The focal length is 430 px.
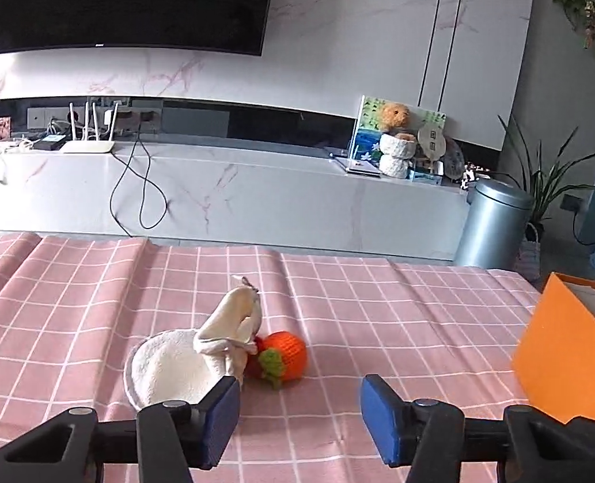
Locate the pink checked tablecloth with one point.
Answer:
(11, 313)

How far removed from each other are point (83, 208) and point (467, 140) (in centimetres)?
163.1

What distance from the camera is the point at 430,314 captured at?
49.6 centimetres

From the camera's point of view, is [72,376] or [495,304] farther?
[495,304]

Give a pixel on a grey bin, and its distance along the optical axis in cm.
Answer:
(492, 224), 150.0 cm

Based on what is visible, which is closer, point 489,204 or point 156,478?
point 156,478

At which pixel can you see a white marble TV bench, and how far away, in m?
(184, 192), 1.472 m

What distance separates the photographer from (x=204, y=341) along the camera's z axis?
290 mm

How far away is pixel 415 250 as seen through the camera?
172.4 centimetres

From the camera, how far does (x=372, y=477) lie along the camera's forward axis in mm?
267

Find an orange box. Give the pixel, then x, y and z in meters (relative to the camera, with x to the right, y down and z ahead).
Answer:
(581,365), at (0.242, 0.100, 0.297)

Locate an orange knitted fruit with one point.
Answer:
[284, 357]

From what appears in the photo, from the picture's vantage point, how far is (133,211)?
4.790 ft

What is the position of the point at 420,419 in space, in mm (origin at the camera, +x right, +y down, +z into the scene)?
(31, 44, 97)

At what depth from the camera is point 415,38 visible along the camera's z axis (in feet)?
5.300

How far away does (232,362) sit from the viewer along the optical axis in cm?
28.9

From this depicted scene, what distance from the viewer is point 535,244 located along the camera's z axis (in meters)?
1.684

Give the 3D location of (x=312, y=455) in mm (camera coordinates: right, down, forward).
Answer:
(11, 152, 281)

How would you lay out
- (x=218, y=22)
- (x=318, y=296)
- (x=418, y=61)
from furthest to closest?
1. (x=418, y=61)
2. (x=218, y=22)
3. (x=318, y=296)

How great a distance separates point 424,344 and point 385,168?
1.345 meters

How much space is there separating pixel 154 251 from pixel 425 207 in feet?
4.343

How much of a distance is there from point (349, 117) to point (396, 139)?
8.89 inches

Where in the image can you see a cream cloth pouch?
(201, 354)
